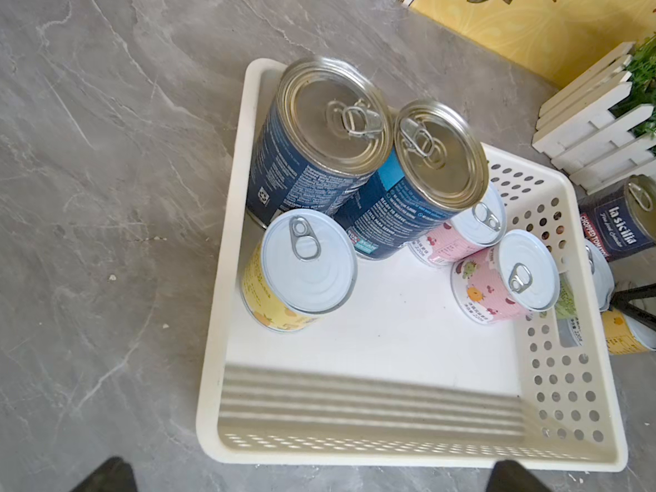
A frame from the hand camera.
In this image, the depth of the spot at <157, 247> is roughly 28.3 cm.
Measured from the camera, the closer of the spot at <341, 69> and the spot at <209, 204> is the spot at <341, 69>.
From the viewpoint of this photo, the spot at <177, 315> is 27.3 cm away.
